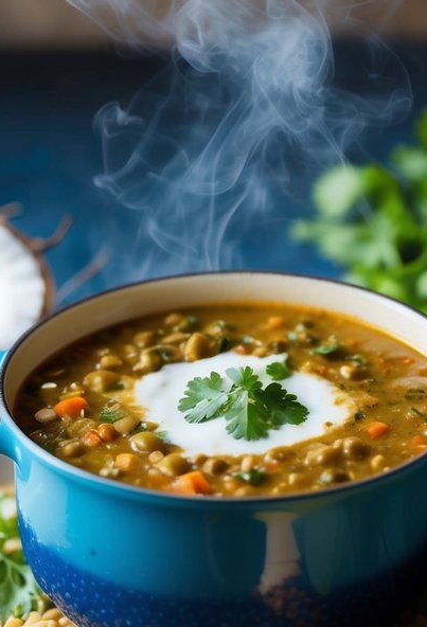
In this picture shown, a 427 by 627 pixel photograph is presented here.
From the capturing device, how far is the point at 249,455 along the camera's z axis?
2108mm

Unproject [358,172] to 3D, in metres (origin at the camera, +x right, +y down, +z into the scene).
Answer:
(0.41, -0.40, 3.81)

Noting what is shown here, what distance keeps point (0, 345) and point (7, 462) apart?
0.35m

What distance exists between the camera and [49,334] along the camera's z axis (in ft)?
7.88

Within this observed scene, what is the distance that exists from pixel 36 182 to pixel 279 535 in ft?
7.97

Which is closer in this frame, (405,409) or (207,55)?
(405,409)

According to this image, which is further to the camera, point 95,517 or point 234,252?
point 234,252

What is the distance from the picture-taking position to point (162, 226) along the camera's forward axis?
147 inches

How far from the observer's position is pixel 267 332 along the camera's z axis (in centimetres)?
248

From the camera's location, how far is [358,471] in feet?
6.84

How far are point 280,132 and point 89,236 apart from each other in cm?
86

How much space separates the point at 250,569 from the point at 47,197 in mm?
2299

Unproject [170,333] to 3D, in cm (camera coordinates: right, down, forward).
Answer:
(-8, 4, 250)

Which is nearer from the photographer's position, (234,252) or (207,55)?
(234,252)

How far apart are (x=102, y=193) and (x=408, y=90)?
124 centimetres

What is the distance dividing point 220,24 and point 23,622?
8.79 feet

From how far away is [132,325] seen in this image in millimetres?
2535

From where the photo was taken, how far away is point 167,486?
2.05 m

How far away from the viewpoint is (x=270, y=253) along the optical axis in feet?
12.3

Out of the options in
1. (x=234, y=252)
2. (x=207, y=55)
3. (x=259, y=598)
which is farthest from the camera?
(x=207, y=55)

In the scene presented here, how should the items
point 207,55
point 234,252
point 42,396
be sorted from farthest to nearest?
point 207,55
point 234,252
point 42,396

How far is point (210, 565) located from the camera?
1.94 m

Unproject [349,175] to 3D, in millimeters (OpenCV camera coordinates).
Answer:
(366, -374, 3681)
